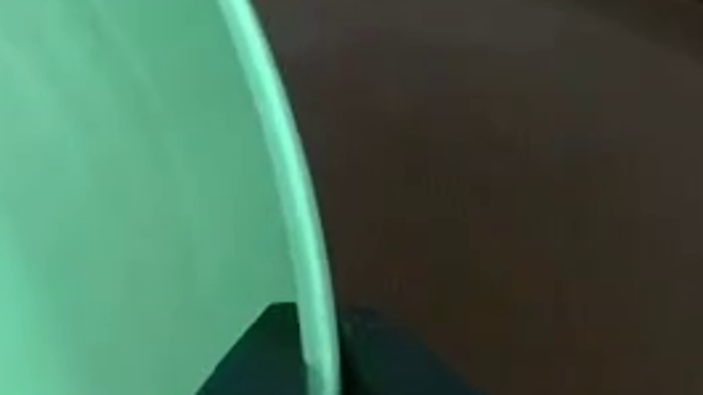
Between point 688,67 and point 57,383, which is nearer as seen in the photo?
point 57,383

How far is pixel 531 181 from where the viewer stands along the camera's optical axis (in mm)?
242

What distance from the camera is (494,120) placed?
0.25 m

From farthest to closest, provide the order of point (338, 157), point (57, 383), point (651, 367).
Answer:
point (338, 157), point (651, 367), point (57, 383)

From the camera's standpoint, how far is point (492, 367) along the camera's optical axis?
0.23 meters

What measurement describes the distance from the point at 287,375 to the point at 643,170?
174 mm

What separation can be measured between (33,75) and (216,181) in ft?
0.16

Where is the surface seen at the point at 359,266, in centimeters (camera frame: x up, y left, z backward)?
(-2.0, -0.1, -25.1)

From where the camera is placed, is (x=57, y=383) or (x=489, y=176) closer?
(x=57, y=383)

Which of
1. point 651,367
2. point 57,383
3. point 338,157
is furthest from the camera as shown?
point 338,157

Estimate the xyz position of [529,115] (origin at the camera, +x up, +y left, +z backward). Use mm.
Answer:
(23, -48, -246)

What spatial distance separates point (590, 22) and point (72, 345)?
0.554ft

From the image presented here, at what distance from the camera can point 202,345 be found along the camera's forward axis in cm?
12.4

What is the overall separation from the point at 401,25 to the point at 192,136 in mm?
152

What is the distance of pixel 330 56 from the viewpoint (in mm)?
267

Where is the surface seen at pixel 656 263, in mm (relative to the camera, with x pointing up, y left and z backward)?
(-17, -76, -229)

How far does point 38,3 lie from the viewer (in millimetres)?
138

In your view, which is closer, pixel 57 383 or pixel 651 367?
pixel 57 383

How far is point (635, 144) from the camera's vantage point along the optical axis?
237mm

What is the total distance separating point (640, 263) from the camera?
9.07 inches

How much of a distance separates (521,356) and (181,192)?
5.31 inches

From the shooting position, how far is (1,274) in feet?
0.51
